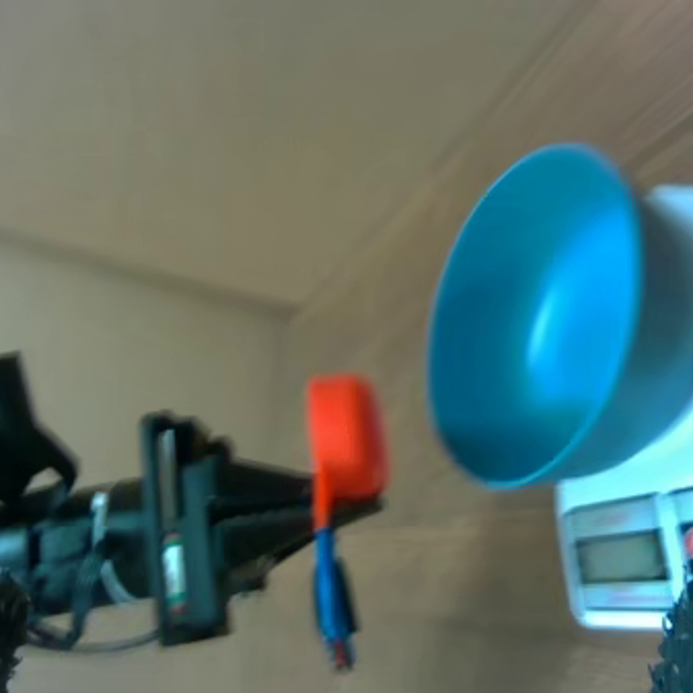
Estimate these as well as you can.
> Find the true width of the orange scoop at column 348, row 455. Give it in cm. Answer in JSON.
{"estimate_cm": 3.1}
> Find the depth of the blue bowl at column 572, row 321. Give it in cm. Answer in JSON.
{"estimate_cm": 38.0}
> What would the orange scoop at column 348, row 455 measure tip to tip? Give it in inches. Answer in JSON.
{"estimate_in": 2.2}
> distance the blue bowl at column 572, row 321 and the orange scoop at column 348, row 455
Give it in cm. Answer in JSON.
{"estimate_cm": 16.8}
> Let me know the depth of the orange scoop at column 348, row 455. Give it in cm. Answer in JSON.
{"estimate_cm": 29.1}
